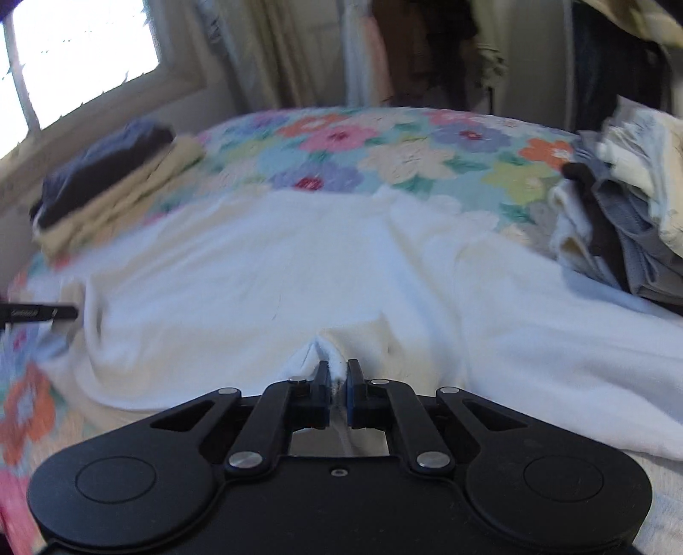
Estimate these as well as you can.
Operator: Pixel (518, 275) vs pixel (534, 127): is the first one farther from the camera? (Y/N)
Robot: N
Operator: What's the distance from my viewpoint to pixel (106, 237) (m)? Leave out the unit.
Robot: 0.509
Operator: Give me the depth of pixel (251, 194). (in m) Leave out the unit.
Robot: 0.424
Operator: Can you tell how far pixel (490, 279) is from the camera (m)? Leave out the unit.
Robot: 0.243
Operator: Which one is closer to the lens, pixel (163, 142) or pixel (132, 378), in this image?
Robot: pixel (132, 378)
Operator: I'd like to know the distance between pixel (518, 275) and pixel (132, 378). (in m) Leave out the unit.
Robot: 0.351
